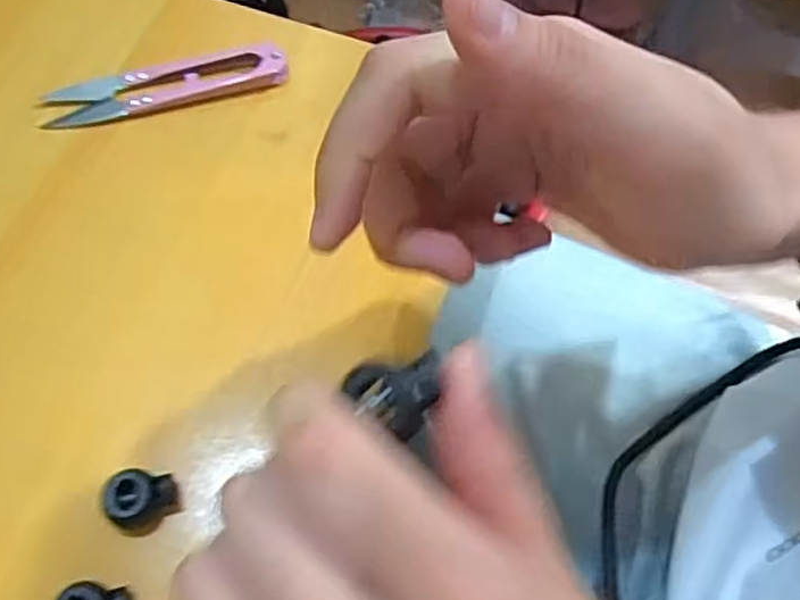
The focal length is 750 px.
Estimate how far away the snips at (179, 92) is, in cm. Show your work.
Edge pixels: (41, 106), (284, 54)
True size ≈ 10.4 cm
Apparent size = sqrt((284 - 41)^2 + (106 - 54)^2) = 249 px
Distance from the camera = focal length * true size / apparent size = 750 * 10.4 / 249 = 31.3 cm
